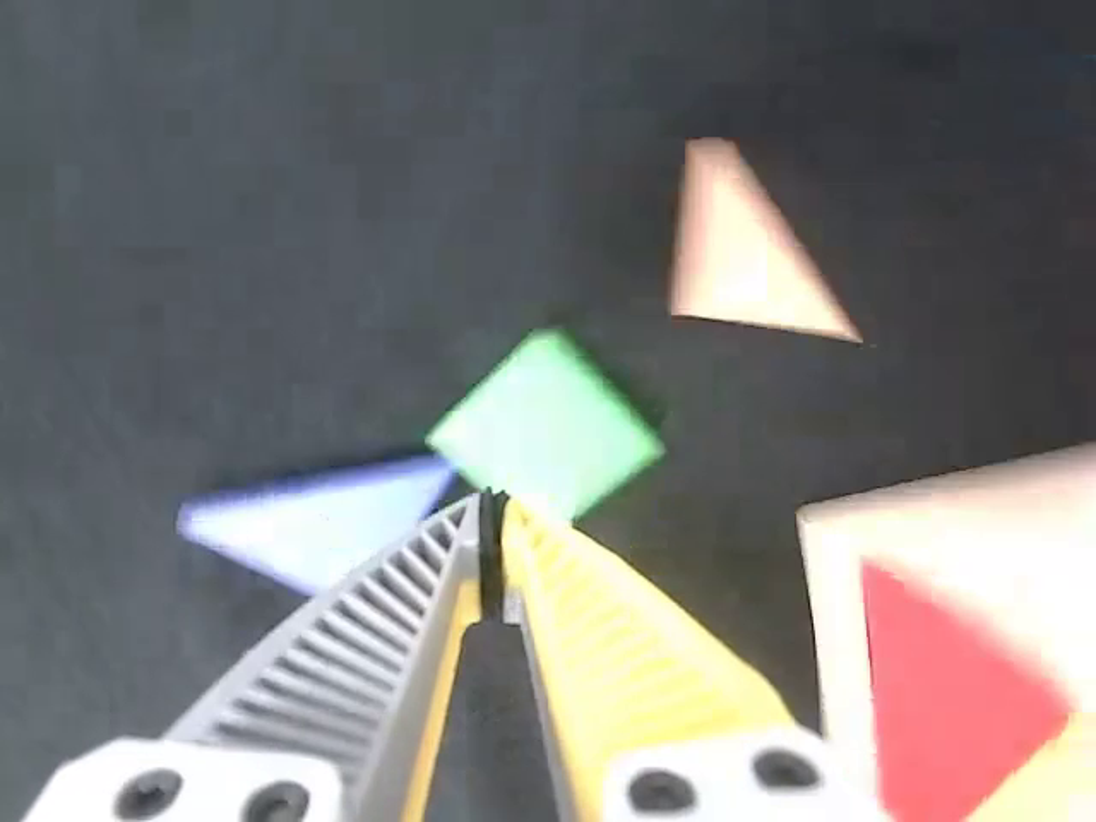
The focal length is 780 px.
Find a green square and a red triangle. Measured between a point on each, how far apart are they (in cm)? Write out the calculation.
Green square: pixel (545, 435), depth: about 16.4 cm
Red triangle: pixel (964, 714), depth: about 18.8 cm
Difference across the image: about 12.2 cm
Depth difference = 18.8 - 16.4 = 2.4 cm
Distance = sqrt(difference across the image^2 + depth difference^2) = sqrt(12.2^2 + 2.4^2) = 12.4 cm
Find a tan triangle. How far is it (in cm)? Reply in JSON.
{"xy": [744, 269], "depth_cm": 15.5}
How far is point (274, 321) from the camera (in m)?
0.168
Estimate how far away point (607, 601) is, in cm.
10.3
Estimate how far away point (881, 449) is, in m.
0.173
